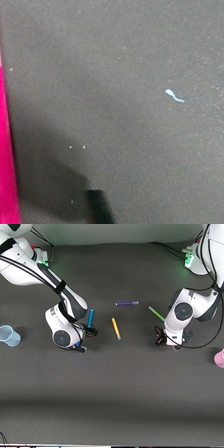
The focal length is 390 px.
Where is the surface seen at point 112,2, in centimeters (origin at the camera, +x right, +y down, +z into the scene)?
(0.0, -4.1, 14.3)

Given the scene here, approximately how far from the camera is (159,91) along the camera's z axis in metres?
0.16

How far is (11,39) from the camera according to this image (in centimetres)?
14.0

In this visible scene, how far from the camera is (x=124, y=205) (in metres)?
0.17

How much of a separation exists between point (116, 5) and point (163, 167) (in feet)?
0.22

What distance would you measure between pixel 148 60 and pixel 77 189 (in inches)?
2.37

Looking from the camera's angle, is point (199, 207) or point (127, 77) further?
point (199, 207)

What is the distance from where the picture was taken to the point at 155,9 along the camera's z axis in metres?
0.15

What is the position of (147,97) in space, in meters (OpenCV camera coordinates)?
(0.013, -0.006, 0.156)

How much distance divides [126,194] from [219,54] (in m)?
0.07

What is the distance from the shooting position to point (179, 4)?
148 millimetres

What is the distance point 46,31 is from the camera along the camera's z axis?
142 millimetres

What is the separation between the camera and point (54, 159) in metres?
0.16

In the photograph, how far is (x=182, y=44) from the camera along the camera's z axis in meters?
0.15

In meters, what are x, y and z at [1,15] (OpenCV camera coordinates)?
(-0.041, -0.036, 0.137)

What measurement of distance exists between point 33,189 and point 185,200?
0.209ft

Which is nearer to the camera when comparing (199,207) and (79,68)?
(79,68)

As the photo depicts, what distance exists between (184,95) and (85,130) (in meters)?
0.04

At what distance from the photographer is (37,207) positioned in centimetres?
16.1

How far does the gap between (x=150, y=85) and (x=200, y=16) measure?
3.2 cm
